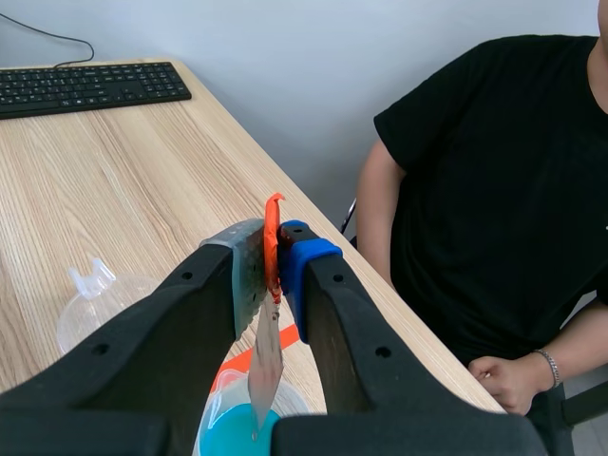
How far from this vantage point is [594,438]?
1.325 m

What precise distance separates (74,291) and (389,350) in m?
0.442

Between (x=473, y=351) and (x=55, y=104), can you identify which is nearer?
(x=55, y=104)

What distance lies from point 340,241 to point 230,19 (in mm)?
504

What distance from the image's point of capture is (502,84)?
55.6 cm

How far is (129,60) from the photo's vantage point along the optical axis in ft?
2.425

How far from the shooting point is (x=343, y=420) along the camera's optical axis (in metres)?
0.044

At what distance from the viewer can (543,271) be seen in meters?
0.580

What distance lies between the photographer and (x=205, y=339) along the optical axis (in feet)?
0.293

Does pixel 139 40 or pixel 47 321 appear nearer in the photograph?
pixel 47 321

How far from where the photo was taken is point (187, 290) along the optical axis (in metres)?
0.080

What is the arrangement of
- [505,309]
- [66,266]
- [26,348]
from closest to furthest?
[26,348]
[66,266]
[505,309]

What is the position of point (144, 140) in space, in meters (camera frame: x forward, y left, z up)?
(0.601, 0.268, 0.140)

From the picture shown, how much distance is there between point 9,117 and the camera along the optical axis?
1.813 ft

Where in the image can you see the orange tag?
(273, 223)

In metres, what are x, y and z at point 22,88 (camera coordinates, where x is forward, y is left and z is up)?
(0.584, 0.458, 0.219)

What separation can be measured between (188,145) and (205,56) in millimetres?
277

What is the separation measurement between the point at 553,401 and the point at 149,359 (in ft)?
3.123
